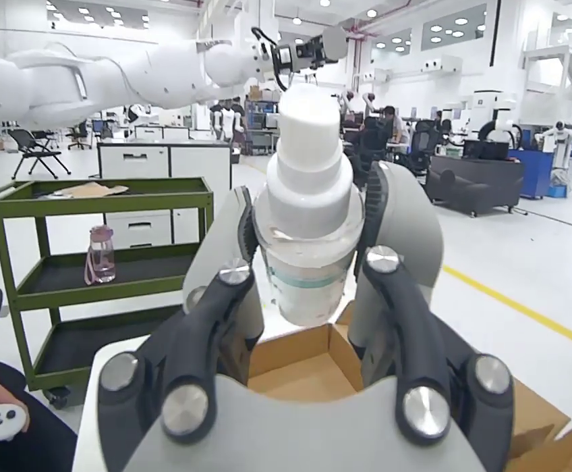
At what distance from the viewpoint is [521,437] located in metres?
0.39

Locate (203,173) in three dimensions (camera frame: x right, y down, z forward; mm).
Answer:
(-480, -357, 1858)

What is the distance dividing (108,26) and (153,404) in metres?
8.28

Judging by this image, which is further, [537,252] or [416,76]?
[416,76]

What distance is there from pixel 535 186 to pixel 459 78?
2.76 meters

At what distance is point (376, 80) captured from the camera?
5.96m

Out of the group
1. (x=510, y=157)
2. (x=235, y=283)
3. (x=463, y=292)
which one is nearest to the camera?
(x=235, y=283)

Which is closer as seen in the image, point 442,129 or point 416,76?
point 442,129

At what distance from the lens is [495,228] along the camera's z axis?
2894 millimetres

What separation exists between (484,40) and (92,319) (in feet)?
21.25

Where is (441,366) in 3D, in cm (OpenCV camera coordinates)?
(3.2, 2.7, 6.7)

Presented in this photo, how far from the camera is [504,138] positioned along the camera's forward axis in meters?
3.10

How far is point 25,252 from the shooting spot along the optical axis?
8.207 feet

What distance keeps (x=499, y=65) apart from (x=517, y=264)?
4232 mm

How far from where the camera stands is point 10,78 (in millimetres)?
432

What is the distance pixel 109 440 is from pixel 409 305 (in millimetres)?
67

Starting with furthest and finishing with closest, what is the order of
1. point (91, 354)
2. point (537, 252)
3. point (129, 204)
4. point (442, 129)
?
point (442, 129) > point (537, 252) > point (91, 354) > point (129, 204)

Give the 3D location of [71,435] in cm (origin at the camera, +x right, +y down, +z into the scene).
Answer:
(-45.2, 41.7, 74.9)

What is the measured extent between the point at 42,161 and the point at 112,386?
5393 mm

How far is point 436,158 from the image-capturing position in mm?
3528

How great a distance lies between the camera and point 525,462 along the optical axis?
354 millimetres

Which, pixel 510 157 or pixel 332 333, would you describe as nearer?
pixel 332 333

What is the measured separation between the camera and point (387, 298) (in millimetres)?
82
